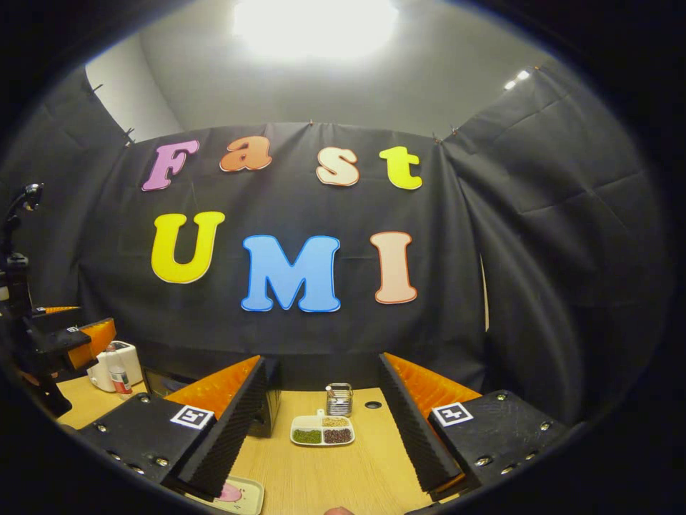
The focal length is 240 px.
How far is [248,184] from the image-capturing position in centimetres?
75.6

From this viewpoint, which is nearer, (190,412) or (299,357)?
(190,412)

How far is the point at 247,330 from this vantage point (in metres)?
0.647

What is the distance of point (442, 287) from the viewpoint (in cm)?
78.2

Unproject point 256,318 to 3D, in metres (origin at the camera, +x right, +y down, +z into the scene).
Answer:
(-0.271, 0.219, 0.660)

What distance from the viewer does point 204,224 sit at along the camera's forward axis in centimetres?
69.7

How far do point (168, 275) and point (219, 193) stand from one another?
0.393 m

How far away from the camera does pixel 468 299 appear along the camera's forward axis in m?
0.771

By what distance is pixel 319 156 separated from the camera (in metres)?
0.831

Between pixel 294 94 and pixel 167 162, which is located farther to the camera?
pixel 294 94

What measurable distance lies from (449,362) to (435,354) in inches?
3.02

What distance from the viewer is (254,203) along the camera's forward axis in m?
0.742

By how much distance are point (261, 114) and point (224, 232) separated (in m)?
1.819

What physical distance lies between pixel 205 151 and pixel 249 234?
53.4 centimetres

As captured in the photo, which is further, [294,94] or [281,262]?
[294,94]

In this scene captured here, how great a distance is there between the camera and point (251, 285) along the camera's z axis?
0.674 metres

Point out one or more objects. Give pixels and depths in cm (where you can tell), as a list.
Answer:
- small metal basket [338,398]: 50.0 cm
- cream tray [237,495]
- oven [269,413]: 36.1 cm
- white toaster [126,355]
- white divided dish [321,435]: 37.8 cm

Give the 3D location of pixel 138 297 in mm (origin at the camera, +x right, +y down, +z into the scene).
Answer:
(-769, 172, 598)
